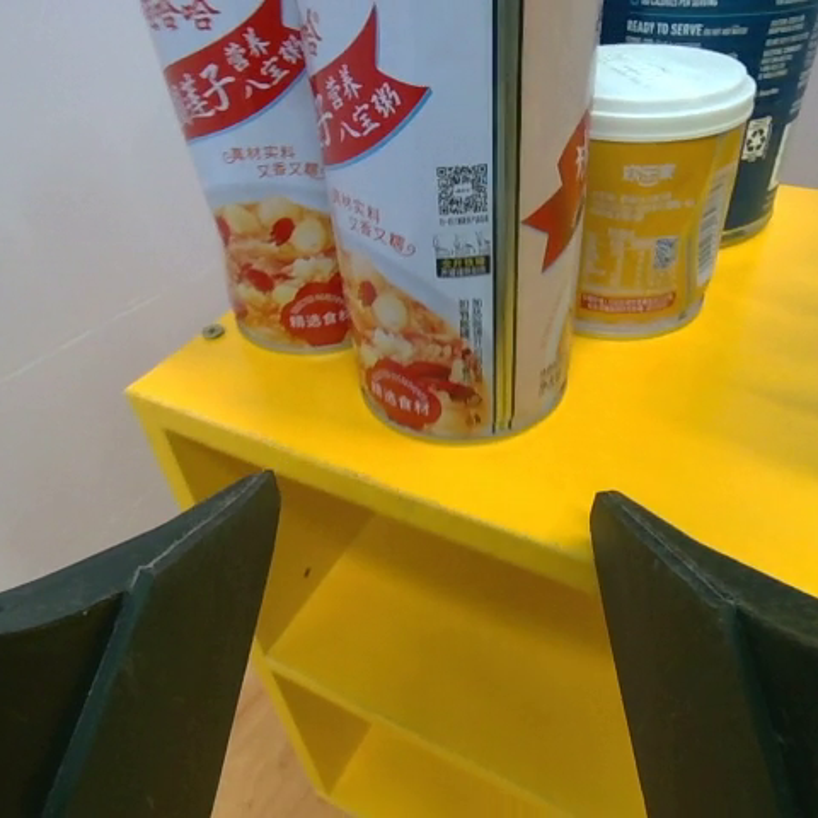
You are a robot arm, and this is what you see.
<question>Which side would I find the white plastic lid on relative to my fingers, left or right?
(1) left
(2) right</question>
<answer>(2) right</answer>
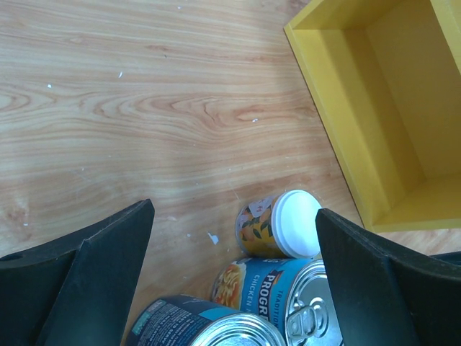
<question>Which side would I find the can seen at (181, 320) on relative to my fingers, left or right?
(1) right
(2) left</question>
<answer>(2) left</answer>
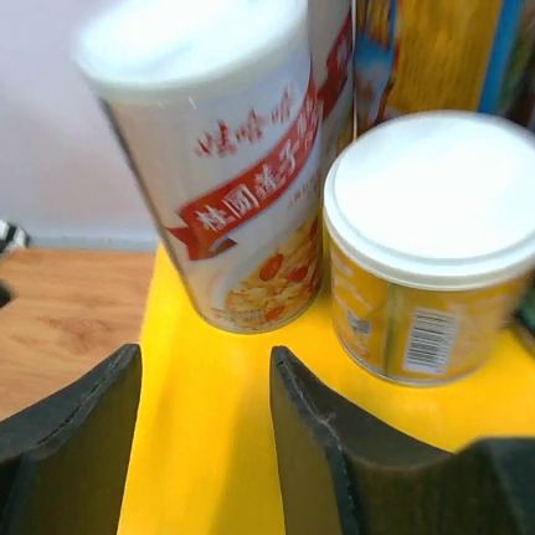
<question>Which side would I find the lid seen at (445, 199) on relative to my fingers, left or right?
(1) left
(2) right</question>
<answer>(2) right</answer>
